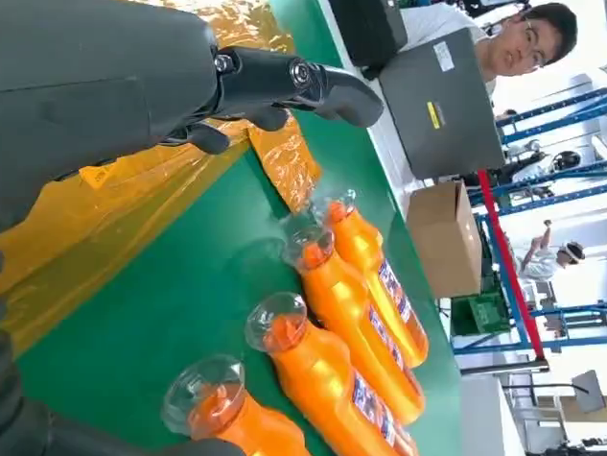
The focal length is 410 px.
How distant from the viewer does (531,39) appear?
1.21m

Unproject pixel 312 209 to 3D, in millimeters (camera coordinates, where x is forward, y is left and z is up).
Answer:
(513, -10, 23)

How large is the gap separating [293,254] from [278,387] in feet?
0.42

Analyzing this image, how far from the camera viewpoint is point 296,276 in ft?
1.53

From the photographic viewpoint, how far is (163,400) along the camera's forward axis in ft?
0.88

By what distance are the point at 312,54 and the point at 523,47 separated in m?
0.85

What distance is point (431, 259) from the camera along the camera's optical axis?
36.80 inches

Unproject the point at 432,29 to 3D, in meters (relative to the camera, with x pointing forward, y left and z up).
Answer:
(1.298, -0.407, 0.626)

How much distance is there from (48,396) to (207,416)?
3.49 inches

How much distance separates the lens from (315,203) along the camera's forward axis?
52.6cm

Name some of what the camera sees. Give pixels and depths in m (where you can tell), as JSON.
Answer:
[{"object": "sheet", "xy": [100, 208]}, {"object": "person", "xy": [522, 40], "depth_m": 1.216}, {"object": "bottles", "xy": [330, 382], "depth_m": 0.356}]

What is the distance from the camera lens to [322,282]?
423 mm

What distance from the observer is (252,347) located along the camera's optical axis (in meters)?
0.35

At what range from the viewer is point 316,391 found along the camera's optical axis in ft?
1.16
